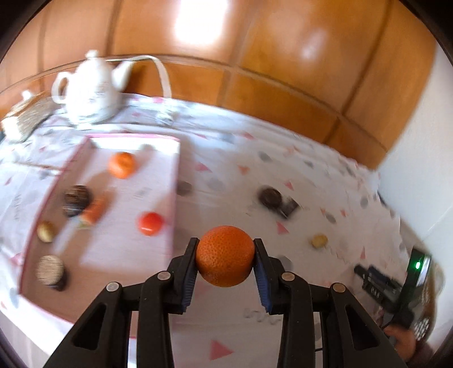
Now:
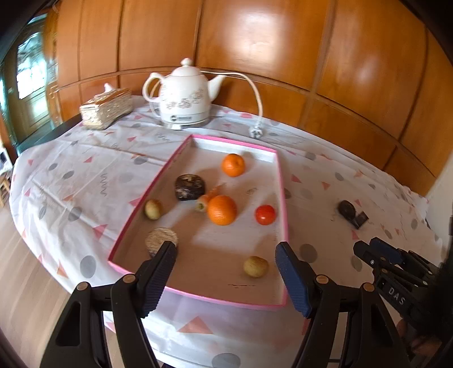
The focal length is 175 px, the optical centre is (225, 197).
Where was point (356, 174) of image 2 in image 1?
[287, 152]
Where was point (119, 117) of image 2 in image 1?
[38, 124]
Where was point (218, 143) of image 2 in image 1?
[116, 140]
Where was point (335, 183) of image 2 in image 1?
[259, 166]
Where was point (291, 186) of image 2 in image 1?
[195, 179]
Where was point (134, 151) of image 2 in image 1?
[42, 163]
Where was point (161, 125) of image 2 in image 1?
[71, 127]
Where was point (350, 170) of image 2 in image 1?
[279, 149]
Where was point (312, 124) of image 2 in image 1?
[235, 101]
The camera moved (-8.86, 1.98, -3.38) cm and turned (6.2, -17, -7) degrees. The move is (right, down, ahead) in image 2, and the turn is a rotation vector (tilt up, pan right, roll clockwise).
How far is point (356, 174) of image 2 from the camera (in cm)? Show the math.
In image 1: (287, 152)
Lens distortion: too large to triangulate
Estimated depth ≈ 37.9 cm
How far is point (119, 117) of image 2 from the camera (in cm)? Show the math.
In image 1: (38, 124)
Lens distortion: too large to triangulate
Estimated depth ≈ 46.5 cm
